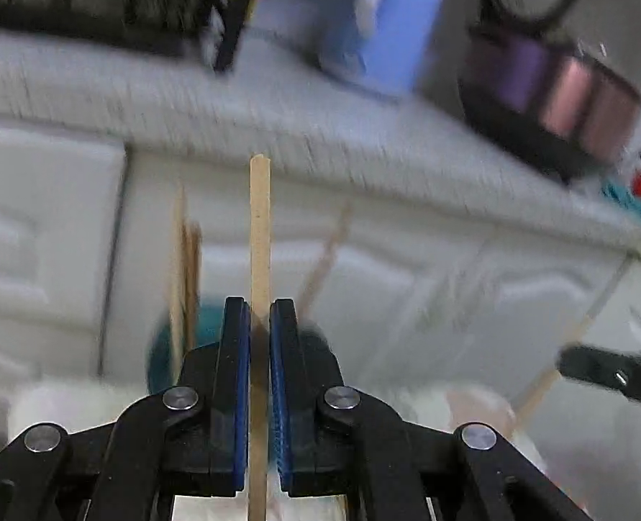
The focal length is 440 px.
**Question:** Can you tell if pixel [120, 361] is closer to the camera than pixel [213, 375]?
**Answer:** nope

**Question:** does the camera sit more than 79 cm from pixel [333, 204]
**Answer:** nope

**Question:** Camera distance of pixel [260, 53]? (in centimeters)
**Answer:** approximately 61.2 cm

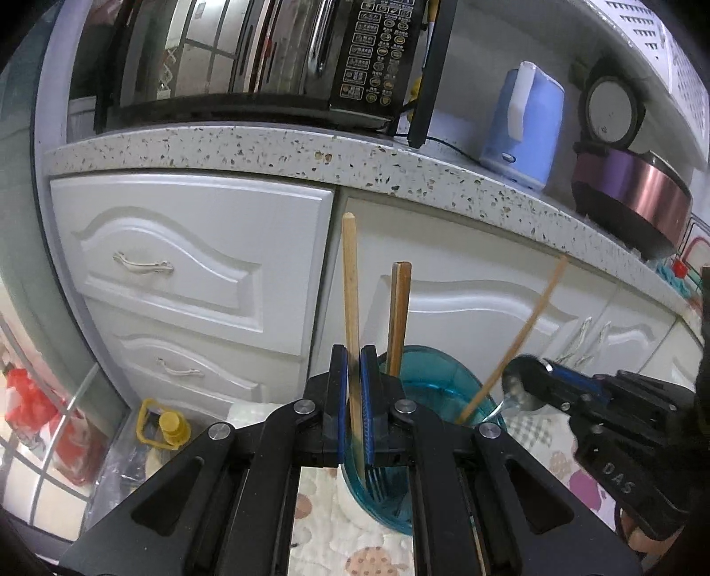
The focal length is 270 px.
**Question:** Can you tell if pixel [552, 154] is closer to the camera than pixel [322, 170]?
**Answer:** nope

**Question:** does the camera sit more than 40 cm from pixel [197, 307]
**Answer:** nope

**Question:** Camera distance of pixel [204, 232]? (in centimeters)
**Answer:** approximately 24.1 cm

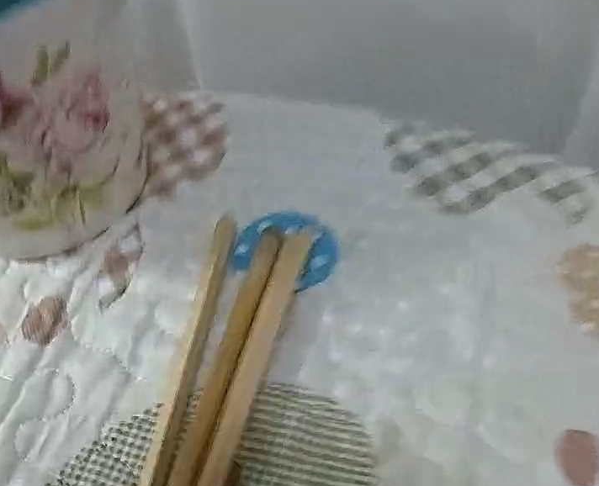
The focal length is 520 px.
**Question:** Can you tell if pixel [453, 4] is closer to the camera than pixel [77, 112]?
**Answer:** nope

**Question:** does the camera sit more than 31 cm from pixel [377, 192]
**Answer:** nope

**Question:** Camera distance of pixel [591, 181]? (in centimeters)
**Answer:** approximately 23.6 cm

